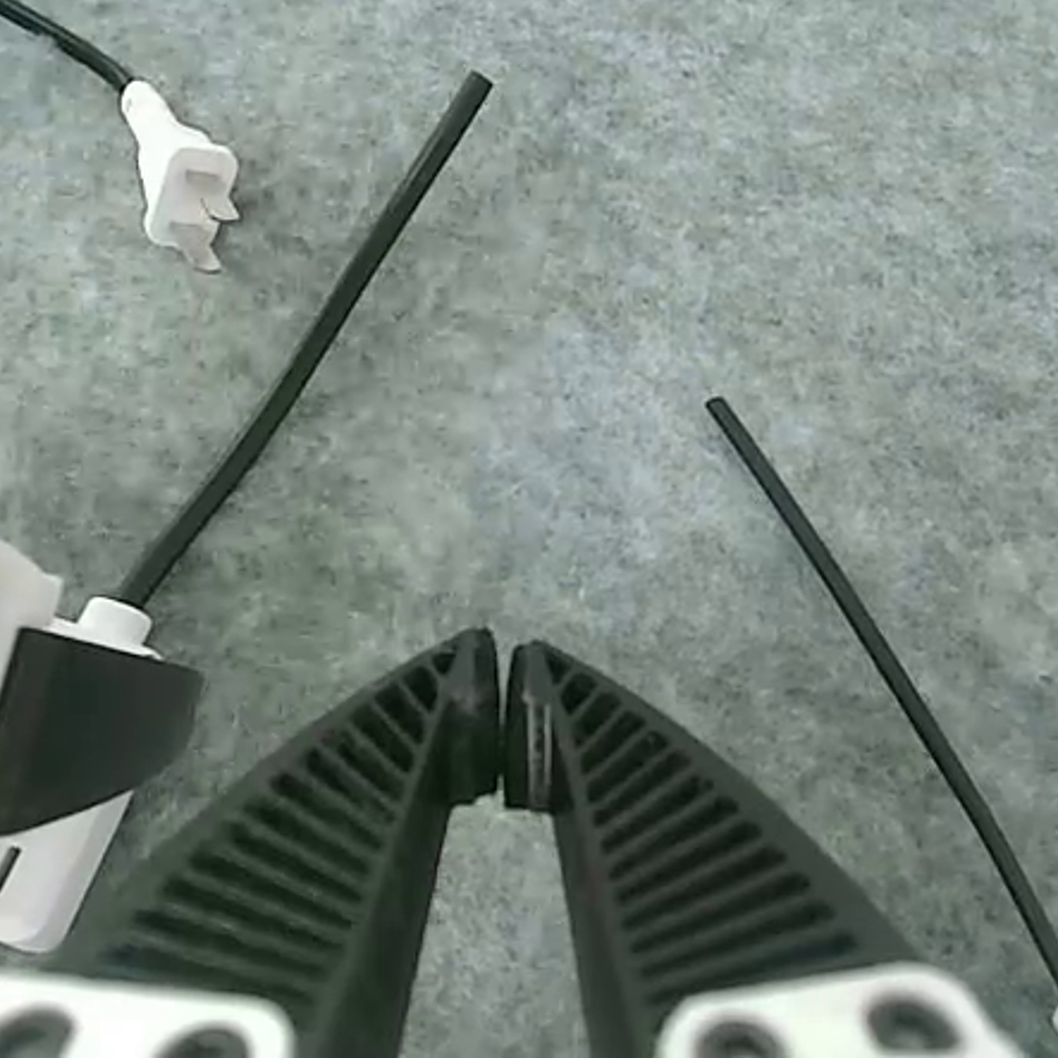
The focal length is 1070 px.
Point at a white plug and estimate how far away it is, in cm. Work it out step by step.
Location: (187, 173)
Edge pixels: (143, 182), (237, 164)
Span in the image = sqrt((237 - 143)^2 + (182 - 164)^2) = 96 px
Real span ≈ 1.9 cm
Distance = focal length * real span / span in the image = 1070 * 1.9 / 96 = 21.2 cm
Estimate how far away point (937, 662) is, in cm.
22.1
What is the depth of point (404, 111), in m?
0.256
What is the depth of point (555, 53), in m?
0.269
